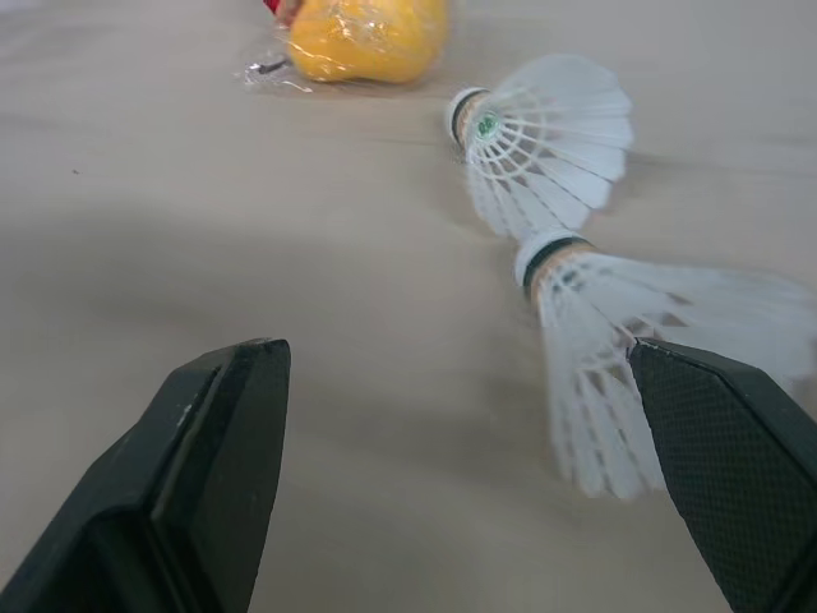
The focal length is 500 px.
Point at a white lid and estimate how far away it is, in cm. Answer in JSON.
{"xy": [538, 242], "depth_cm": 15.8}
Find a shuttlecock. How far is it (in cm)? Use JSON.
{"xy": [543, 139], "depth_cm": 19.7}
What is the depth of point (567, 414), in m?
0.12
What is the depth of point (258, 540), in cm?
7.3
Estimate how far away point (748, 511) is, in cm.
6.7
